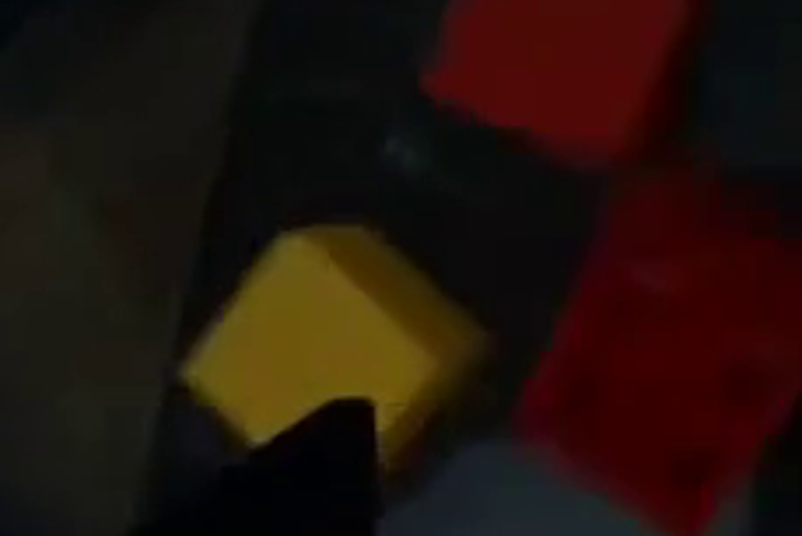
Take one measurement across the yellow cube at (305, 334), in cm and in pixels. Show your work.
Real size ≈ 3.4 cm
Opposite edges: (243, 281), (418, 432)
Size in pixels = √((418 − 243)² + (432 − 281)²) = 231 px
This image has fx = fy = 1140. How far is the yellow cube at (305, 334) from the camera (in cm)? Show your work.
Distance from the camera = focal length × real size / size in pixels = 1140 × 3.4 / 231 = 16.8 cm
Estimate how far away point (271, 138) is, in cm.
20.5
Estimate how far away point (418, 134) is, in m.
0.197
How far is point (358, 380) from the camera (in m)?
0.162
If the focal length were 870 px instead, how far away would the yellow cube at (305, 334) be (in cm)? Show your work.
Distance from the camera = focal length × real size / size in pixels = 870 × 3.4 / 231 = 12.8 cm
